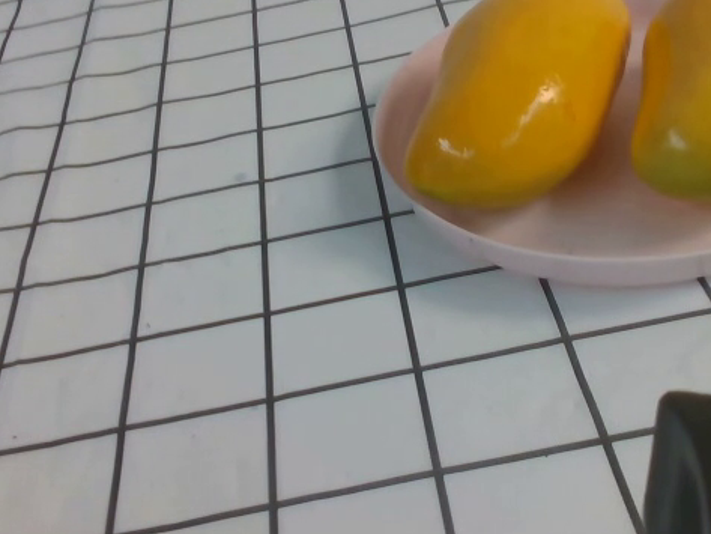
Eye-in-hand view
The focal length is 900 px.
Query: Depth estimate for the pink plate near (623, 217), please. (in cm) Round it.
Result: 32 centimetres
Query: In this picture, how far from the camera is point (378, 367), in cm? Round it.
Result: 29 centimetres
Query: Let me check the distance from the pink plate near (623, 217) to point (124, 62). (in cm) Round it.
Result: 28 centimetres
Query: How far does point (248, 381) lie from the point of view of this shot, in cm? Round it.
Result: 30 centimetres
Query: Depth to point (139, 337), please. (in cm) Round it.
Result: 32 centimetres
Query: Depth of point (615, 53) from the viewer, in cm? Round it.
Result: 32 centimetres
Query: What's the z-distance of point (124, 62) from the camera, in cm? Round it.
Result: 47 centimetres
